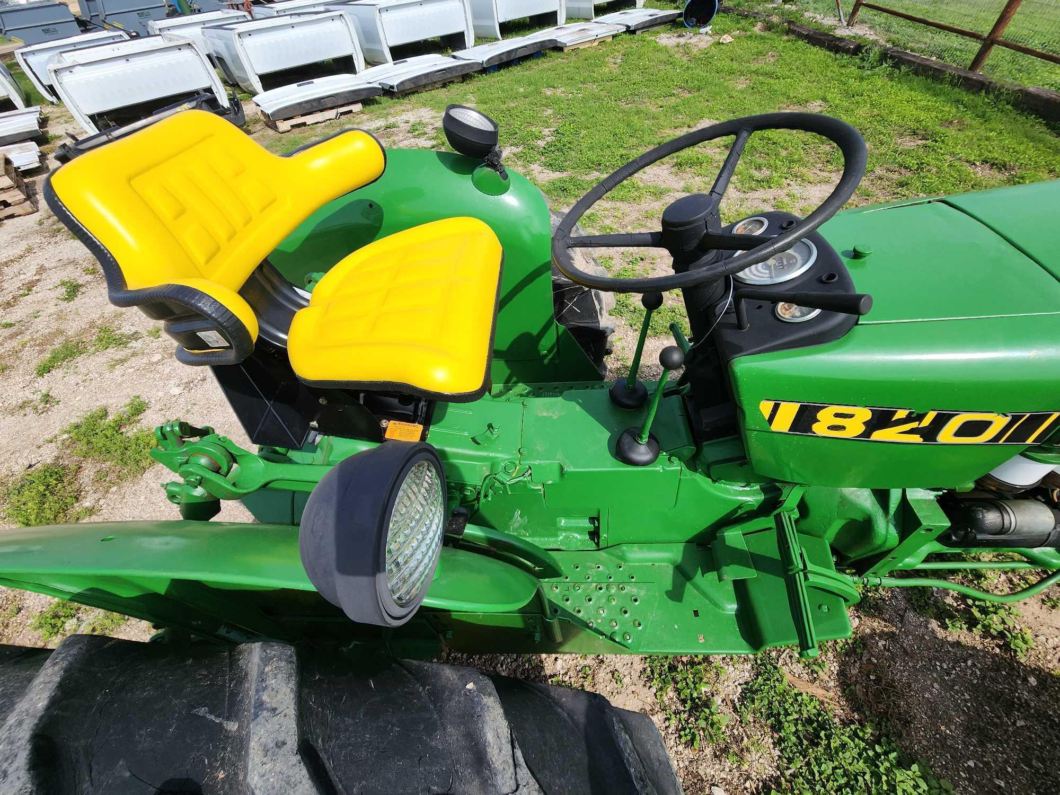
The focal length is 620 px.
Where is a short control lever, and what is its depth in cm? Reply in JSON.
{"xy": [629, 382], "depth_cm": 108.3}
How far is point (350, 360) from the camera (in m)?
1.012
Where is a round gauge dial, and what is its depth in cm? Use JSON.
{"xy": [781, 265], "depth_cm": 85.7}
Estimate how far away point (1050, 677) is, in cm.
115.9
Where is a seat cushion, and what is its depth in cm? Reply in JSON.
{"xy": [406, 315], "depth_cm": 107.6}
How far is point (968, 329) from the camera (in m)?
0.805
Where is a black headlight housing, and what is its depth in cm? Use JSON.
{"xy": [376, 532], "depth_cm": 62.7}
